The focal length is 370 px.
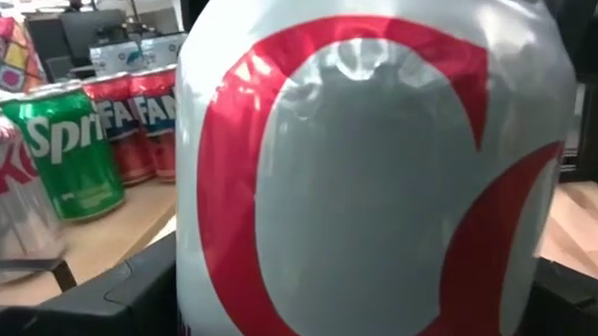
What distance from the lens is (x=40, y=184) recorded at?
0.931 feet

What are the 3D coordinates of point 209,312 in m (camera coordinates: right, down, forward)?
(-0.015, 0.024, 0.061)

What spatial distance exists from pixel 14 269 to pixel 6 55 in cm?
581.2

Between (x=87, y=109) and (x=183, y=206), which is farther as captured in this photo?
(x=87, y=109)

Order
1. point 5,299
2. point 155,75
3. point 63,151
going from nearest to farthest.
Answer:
point 5,299 < point 63,151 < point 155,75

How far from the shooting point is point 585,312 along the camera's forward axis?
0.06 meters

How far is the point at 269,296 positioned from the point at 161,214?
12.42 inches

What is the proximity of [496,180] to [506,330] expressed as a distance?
1.07 inches

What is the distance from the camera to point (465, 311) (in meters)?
0.06

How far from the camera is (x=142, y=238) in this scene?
313 millimetres

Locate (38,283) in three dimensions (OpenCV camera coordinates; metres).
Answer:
(-0.188, 0.084, 0.263)

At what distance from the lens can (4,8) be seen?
416.9cm

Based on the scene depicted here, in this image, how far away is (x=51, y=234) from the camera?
284 millimetres

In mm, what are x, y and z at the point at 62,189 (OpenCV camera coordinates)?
(-216, 19, 333)

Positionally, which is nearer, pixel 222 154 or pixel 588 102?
pixel 222 154

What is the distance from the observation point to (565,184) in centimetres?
57.1

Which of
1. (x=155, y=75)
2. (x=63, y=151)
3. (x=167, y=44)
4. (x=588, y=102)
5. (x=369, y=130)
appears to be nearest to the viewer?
(x=369, y=130)

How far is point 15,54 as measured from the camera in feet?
15.26

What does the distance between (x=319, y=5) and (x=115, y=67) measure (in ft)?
1.48

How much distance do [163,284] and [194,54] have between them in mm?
42

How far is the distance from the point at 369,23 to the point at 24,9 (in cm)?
558.5

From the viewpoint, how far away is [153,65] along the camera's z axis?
1.408 ft

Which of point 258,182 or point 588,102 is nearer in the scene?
point 258,182
